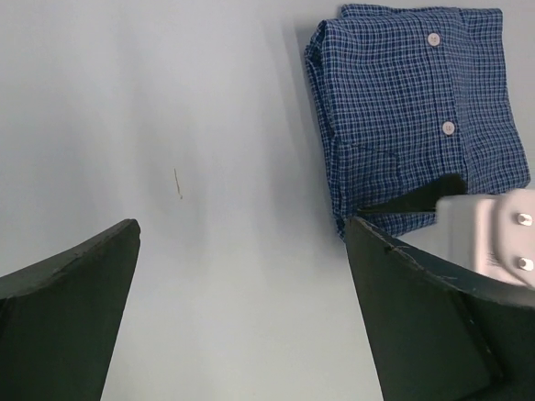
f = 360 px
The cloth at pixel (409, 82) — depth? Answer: 0.342 m
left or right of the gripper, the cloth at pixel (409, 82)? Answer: Right
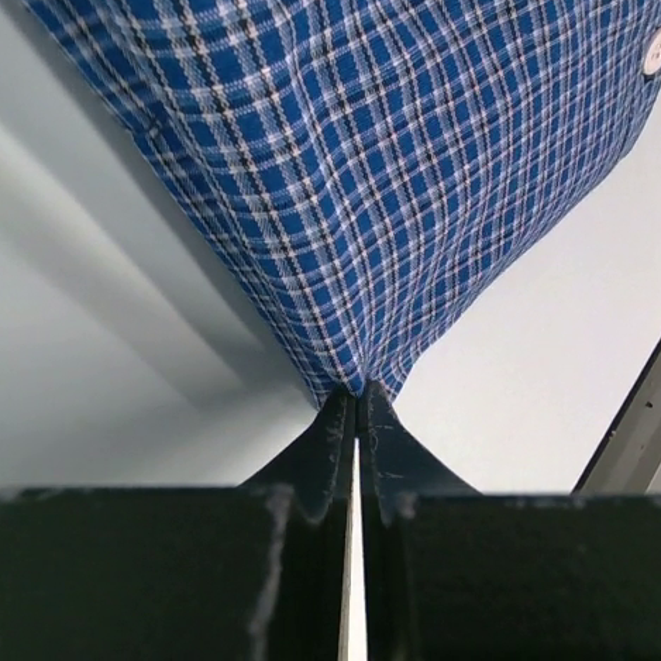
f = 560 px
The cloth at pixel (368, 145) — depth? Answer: 0.104 m
